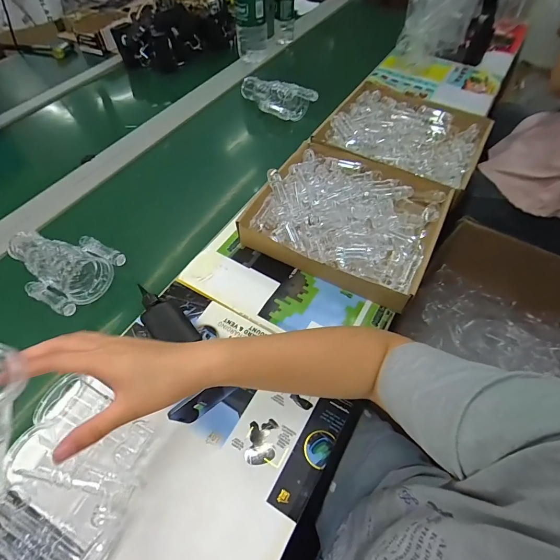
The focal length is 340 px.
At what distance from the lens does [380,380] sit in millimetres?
350

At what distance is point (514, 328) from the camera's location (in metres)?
0.77

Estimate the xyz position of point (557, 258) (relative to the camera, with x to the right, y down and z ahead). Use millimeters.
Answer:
(551, -43, 666)

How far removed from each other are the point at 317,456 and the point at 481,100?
3.280 ft

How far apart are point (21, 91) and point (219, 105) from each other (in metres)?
0.76

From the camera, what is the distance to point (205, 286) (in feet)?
1.82

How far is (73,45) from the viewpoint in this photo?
108.4cm

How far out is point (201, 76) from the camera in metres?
1.12

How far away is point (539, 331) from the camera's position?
2.515ft

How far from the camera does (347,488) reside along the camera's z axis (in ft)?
1.74

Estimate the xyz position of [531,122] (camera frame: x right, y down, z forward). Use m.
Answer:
(0.763, -0.478, 1.017)

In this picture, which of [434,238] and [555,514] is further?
[434,238]

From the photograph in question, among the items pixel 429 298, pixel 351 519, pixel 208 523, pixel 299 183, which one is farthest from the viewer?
pixel 429 298

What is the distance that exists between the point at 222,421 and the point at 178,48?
3.615ft

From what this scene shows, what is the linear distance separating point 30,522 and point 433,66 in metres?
1.36

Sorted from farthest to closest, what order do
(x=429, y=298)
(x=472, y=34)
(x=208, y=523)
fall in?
(x=472, y=34), (x=429, y=298), (x=208, y=523)

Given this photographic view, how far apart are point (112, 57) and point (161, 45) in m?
0.20

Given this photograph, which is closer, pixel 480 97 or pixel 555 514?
pixel 555 514

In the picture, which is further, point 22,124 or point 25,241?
point 22,124

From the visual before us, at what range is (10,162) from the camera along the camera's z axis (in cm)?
90.9

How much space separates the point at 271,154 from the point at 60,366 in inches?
31.22

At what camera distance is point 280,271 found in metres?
0.57

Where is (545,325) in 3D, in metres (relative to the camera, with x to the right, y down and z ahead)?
(0.596, 0.103, 0.753)
